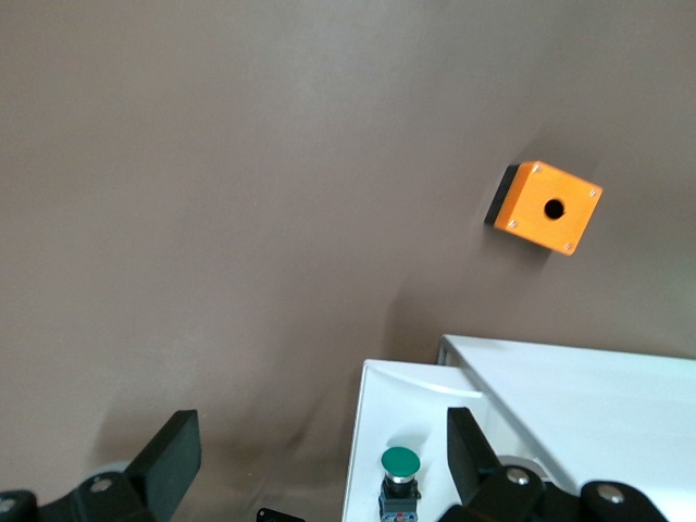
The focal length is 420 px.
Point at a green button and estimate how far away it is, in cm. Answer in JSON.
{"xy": [399, 461], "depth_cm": 42.9}
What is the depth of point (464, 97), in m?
0.452
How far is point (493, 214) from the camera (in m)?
0.474
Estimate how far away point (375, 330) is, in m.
0.498
